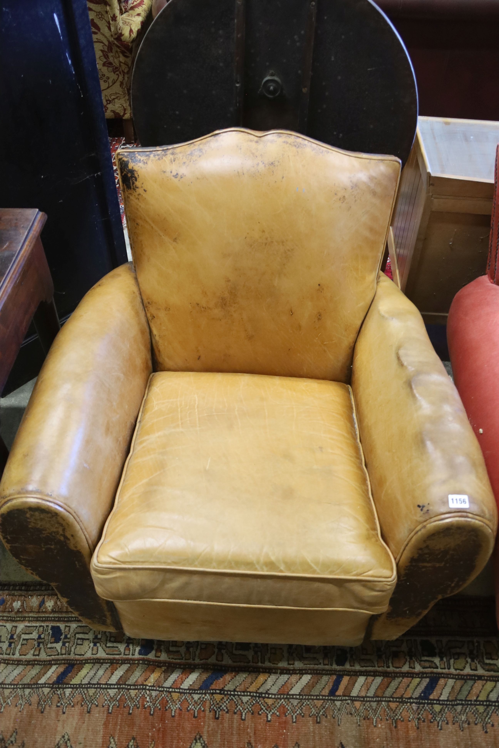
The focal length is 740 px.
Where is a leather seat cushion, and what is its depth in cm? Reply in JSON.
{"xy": [244, 500], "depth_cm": 149.3}
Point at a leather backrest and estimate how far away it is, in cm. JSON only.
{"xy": [256, 250], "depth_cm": 167.9}
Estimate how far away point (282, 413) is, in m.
1.687
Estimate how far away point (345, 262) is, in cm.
168.2
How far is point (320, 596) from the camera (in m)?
1.431
